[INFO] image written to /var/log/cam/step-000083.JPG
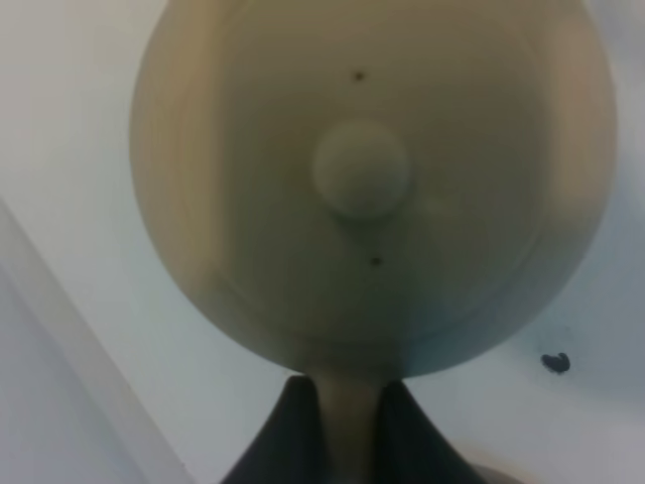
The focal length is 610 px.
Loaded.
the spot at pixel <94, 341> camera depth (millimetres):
353
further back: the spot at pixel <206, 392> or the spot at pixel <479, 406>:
spot at pixel <206, 392>
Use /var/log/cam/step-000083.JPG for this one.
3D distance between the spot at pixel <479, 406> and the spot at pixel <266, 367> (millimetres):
110
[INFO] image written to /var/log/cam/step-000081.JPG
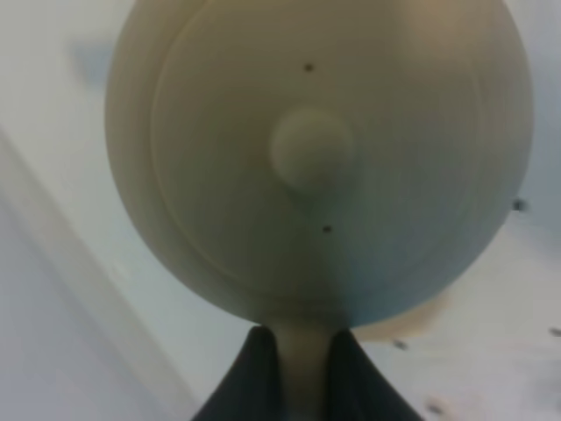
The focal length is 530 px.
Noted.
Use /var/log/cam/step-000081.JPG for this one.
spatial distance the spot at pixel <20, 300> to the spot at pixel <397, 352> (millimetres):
276
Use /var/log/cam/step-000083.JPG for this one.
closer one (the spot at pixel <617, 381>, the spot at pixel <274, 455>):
spot at pixel <274, 455>
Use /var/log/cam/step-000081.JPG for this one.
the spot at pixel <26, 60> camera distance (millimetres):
286
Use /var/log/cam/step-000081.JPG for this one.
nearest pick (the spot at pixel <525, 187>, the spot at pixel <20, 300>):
spot at pixel <525, 187>
